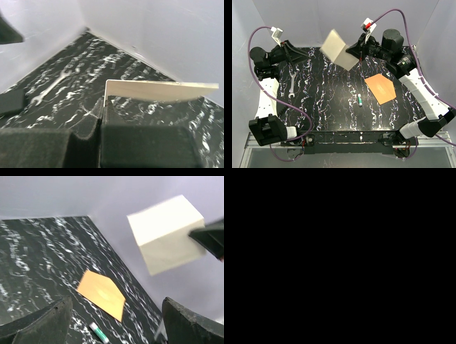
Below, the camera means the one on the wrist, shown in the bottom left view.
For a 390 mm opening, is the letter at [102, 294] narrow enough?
Yes
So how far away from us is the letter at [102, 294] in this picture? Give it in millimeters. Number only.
737
